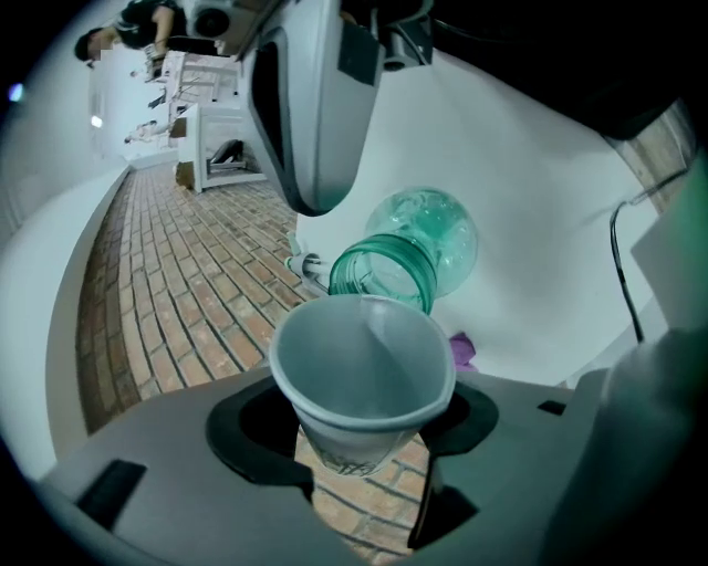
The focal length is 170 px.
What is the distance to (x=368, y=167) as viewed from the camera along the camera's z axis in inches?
10.61

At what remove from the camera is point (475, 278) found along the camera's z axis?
256 mm

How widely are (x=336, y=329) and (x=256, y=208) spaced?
3.303ft

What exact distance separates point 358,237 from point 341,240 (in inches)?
1.92

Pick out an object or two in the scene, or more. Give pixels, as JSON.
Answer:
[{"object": "paper cup", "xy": [361, 370]}, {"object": "green see-through container", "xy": [415, 249]}]

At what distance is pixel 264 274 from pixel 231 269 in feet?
0.376

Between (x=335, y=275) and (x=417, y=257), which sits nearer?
(x=417, y=257)

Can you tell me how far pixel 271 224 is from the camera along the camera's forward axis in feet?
2.373

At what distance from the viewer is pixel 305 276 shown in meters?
0.417

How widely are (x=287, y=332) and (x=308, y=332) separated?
0.015 m

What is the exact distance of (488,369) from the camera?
0.305m

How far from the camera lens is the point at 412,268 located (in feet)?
0.239

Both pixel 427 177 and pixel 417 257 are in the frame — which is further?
pixel 427 177

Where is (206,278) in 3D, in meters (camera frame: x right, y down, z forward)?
(-0.445, -0.011, 0.408)

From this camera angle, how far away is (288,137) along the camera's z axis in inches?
1.88

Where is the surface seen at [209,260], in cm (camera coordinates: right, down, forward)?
(-48.8, -7.3, 46.0)

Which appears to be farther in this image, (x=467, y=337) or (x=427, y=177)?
(x=467, y=337)

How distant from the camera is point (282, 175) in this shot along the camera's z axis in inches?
2.37
